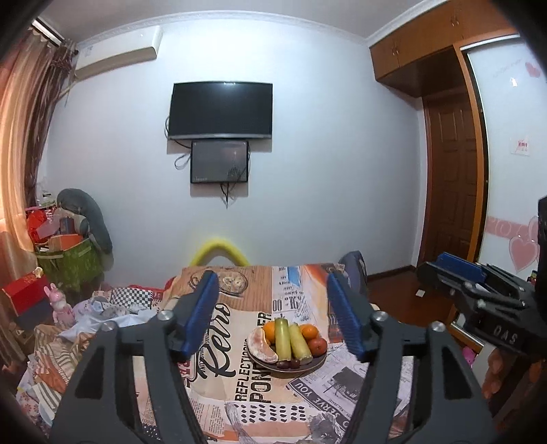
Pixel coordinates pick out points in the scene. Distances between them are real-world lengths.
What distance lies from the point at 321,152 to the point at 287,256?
864 mm

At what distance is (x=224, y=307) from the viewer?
0.59 m

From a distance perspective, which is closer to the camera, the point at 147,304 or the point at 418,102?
the point at 147,304

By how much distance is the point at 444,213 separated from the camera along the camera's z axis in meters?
1.61

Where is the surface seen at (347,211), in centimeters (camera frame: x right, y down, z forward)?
(62.6, -7.1, 171.1)

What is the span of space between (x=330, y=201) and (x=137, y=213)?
4.909 feet

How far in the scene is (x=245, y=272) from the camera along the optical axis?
0.81 metres

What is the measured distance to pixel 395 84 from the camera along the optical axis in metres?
1.53

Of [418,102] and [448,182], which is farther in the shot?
[418,102]

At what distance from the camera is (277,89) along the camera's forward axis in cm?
138.6

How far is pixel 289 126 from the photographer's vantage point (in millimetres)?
1464

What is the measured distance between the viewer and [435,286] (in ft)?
0.39

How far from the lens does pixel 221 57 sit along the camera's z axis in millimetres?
1227

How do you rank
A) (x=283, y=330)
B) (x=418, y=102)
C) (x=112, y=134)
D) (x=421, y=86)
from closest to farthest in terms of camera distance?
1. (x=283, y=330)
2. (x=112, y=134)
3. (x=421, y=86)
4. (x=418, y=102)

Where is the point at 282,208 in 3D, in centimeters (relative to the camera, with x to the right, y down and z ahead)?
(6.3, -8.5, 156.8)

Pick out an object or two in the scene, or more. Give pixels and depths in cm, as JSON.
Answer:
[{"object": "dark plate", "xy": [320, 363], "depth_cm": 37.9}, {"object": "peeled pomelo wedge", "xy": [260, 347], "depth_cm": 41.5}, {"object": "wooden door", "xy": [451, 184], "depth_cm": 148.6}, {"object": "red tomato", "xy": [317, 345], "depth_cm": 41.3}, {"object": "TV", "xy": [221, 111], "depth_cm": 126.2}, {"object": "table", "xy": [219, 386], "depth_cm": 32.2}]

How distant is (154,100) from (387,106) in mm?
2074

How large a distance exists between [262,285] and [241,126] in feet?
3.46
